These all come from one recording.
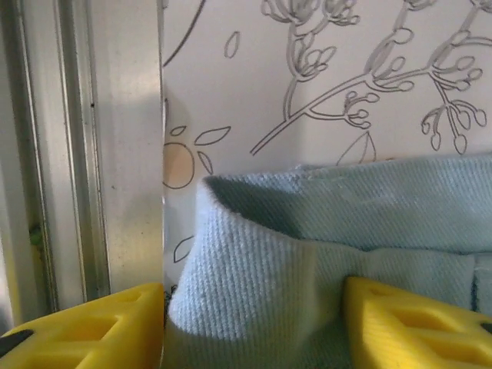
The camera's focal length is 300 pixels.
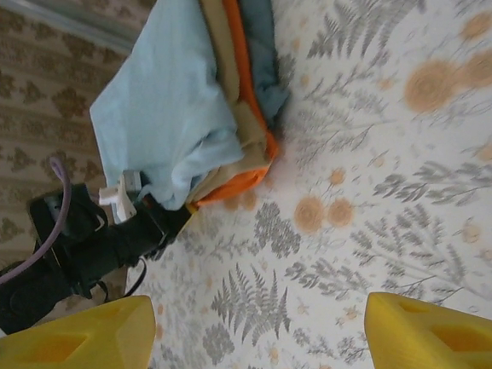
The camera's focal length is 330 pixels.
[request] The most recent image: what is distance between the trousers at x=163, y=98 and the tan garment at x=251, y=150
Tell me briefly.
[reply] approx 0.162m
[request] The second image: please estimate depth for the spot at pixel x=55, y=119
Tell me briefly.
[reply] Depth: 0.718m.
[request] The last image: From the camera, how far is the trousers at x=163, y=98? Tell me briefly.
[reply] Estimated at 0.445m.
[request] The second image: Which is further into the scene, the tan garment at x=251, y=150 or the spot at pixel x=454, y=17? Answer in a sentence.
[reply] It would be the tan garment at x=251, y=150.
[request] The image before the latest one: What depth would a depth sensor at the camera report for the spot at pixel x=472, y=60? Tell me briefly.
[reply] Around 0.088m.
